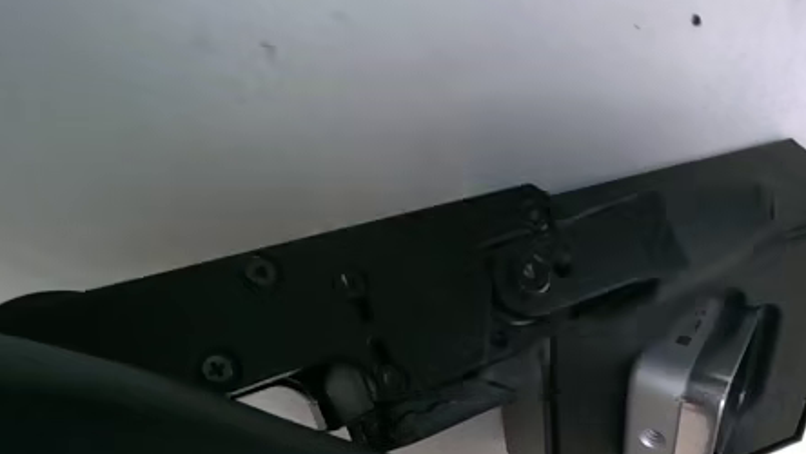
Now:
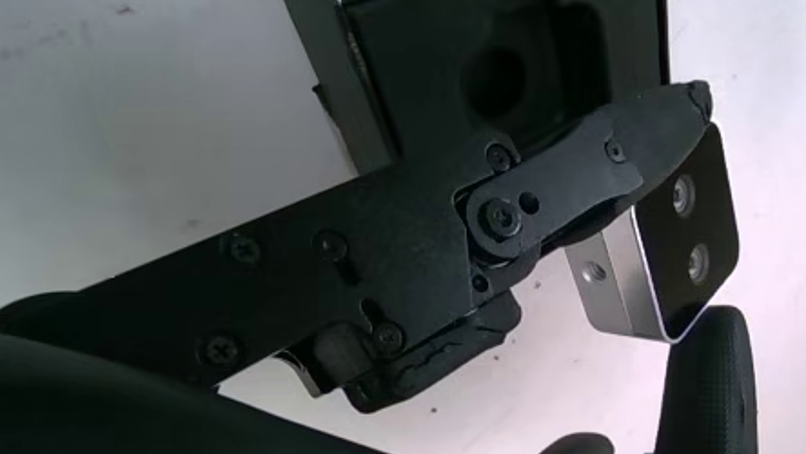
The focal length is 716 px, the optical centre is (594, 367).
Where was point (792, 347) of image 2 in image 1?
out of view
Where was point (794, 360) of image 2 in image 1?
out of view
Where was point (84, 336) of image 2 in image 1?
on the gripper
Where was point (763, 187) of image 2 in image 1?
out of view
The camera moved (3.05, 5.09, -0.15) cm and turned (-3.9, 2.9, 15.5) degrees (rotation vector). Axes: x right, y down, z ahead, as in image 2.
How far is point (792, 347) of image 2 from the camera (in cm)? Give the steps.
Match in image 1: out of view, so can't triangulate
Depth ≈ 48.3 cm
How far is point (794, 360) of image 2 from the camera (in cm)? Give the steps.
Match in image 1: out of view, so can't triangulate
Depth ≈ 49.6 cm
